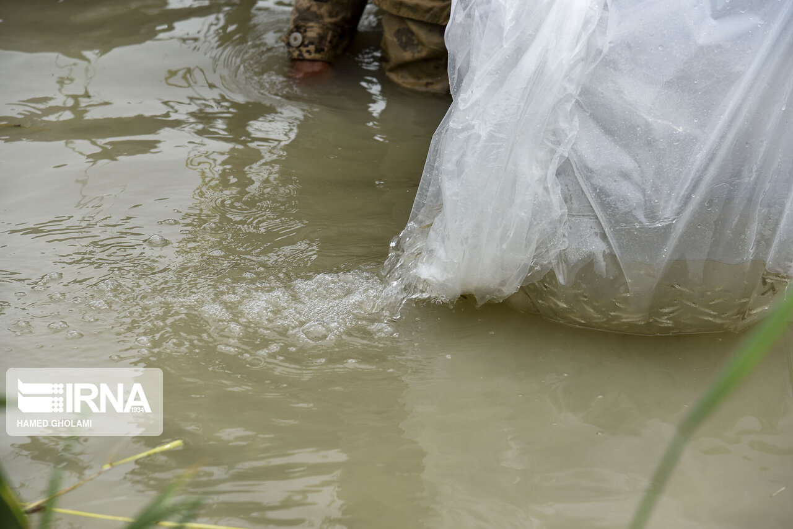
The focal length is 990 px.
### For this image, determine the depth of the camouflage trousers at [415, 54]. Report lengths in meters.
About 1.98 metres.

